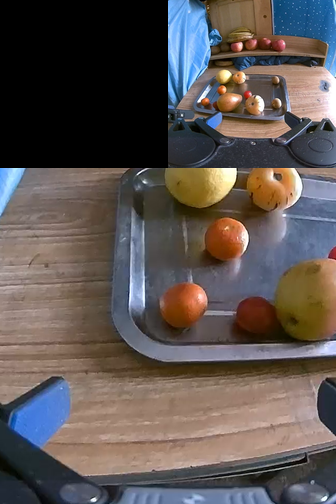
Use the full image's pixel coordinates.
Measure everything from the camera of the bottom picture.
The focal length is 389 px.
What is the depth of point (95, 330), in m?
0.232
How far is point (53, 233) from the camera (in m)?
0.279
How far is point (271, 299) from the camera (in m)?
0.273
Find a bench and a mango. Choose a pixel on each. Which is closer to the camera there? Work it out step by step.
Bench: pixel (65, 248), depth ≈ 27.1 cm
Mango: pixel (316, 298), depth ≈ 22.4 cm
Depths: 22.4 < 27.1
Closer to the camera: mango
